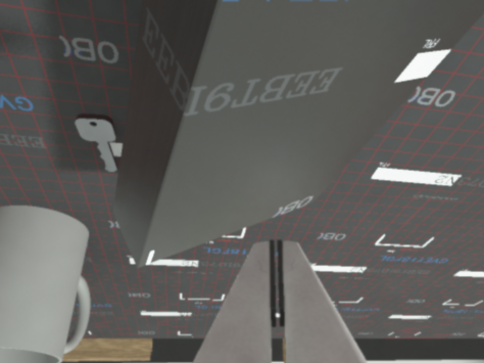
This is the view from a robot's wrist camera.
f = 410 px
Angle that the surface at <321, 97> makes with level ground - 29°
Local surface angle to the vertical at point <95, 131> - 90°
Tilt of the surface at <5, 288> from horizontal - 89°
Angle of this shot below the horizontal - 33°
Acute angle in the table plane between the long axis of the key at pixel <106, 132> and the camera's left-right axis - 87°
